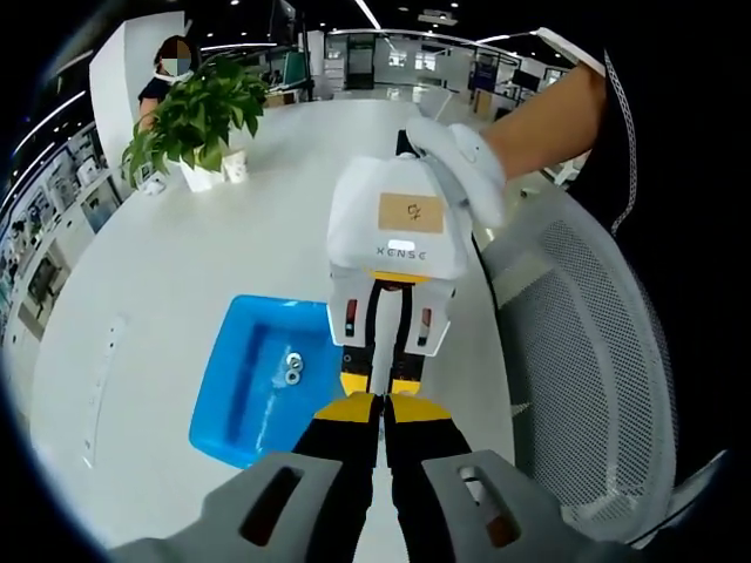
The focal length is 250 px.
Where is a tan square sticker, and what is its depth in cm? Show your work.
Position in the image: (418, 214)
Edges: (379, 211), (443, 215)
Span in the image = √((443 - 379)² + (215 - 211)²) = 64 px
Physical span ≈ 2.5 cm
Depth = focal length × physical span / span in the image = 250 × 2.5 / 64 = 9.8 cm
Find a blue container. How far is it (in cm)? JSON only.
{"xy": [251, 415], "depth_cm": 20.0}
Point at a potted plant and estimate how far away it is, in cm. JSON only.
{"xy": [220, 99], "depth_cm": 32.2}
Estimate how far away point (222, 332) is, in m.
0.205
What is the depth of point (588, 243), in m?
0.212
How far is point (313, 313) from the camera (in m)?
0.237
